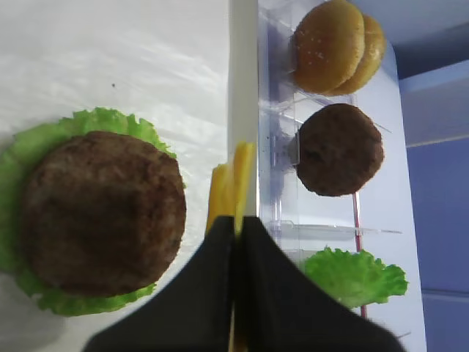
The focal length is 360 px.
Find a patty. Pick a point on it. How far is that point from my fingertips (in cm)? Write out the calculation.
Where the fingertips would meet: at (238, 242), depth ≈ 12.1 cm
Patty: at (103, 207), depth ≈ 18.5 cm
Ahead = object depth − fingertip depth = 18.5 − 12.1 = 6.4 cm
Right of the fingertips ≈ -6.9 cm
Down from the fingertips ≈ -0.3 cm
Distance = √(ahead² + right² + down²) = √(6.4² + (-6.9)² + (-0.3)²) = 9.4 cm
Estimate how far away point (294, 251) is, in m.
0.333
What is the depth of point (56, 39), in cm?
22.5
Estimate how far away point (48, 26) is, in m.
0.223
